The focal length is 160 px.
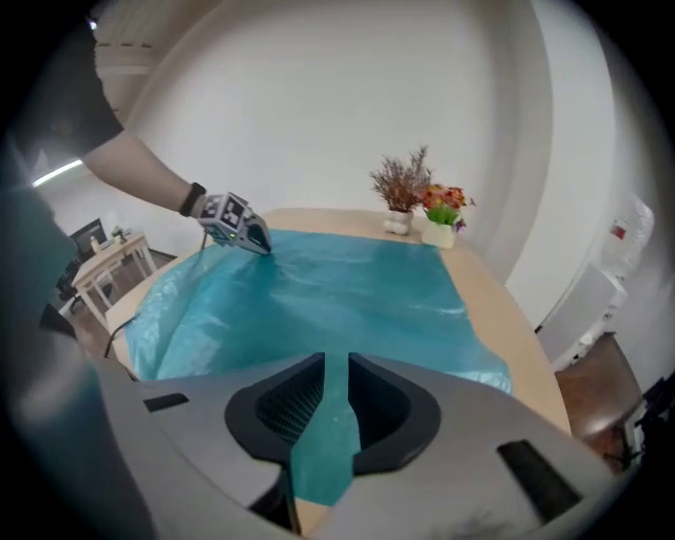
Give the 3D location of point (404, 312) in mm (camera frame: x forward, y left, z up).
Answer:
(245, -106, -67)

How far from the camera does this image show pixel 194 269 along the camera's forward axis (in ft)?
1.19

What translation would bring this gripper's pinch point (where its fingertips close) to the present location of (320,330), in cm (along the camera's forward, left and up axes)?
(11.5, 2.1, -3.3)

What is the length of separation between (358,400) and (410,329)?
161 millimetres

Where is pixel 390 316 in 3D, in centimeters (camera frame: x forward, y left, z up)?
(23.9, -8.0, -7.1)

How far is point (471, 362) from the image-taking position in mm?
160

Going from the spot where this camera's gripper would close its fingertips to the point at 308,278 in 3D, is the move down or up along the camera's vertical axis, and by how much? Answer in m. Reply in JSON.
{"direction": "up", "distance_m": 0.038}

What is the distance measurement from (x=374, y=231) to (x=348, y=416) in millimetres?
542

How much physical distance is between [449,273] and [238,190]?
1378mm

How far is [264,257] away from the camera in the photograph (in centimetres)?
40.5

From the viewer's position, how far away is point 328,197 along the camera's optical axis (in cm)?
88.3

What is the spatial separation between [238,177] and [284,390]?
1374 mm

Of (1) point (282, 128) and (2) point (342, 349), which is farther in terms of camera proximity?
(1) point (282, 128)

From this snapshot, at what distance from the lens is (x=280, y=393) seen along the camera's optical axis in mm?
61

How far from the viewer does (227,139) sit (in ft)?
2.69

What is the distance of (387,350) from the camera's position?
7.52 inches

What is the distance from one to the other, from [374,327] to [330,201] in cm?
83.7

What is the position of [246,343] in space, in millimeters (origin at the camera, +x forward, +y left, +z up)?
(198, 134, -103)

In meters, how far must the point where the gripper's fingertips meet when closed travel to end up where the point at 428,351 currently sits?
0.16

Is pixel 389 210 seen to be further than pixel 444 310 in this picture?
Yes

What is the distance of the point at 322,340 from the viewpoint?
208 millimetres

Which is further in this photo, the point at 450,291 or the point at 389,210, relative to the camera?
the point at 389,210

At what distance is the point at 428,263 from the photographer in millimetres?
375

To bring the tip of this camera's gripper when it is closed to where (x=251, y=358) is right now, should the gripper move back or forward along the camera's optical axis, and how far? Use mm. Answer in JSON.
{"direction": "forward", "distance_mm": 61}

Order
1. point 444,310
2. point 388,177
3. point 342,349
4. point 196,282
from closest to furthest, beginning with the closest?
point 342,349 → point 444,310 → point 196,282 → point 388,177

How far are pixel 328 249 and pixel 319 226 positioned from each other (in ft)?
0.72

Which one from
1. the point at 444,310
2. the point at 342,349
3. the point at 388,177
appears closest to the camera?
the point at 342,349
